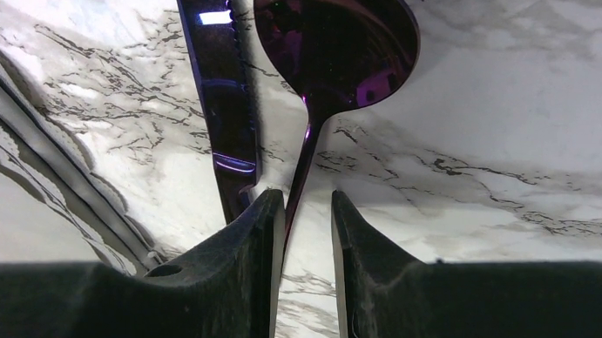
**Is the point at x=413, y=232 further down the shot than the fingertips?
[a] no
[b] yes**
[b] yes

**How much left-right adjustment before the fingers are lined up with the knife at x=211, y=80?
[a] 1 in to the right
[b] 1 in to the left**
[b] 1 in to the left

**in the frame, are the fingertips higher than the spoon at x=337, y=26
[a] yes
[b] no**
[b] no

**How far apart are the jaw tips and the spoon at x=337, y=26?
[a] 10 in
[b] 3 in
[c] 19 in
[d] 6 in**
[b] 3 in

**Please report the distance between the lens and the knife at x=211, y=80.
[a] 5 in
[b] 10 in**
[a] 5 in

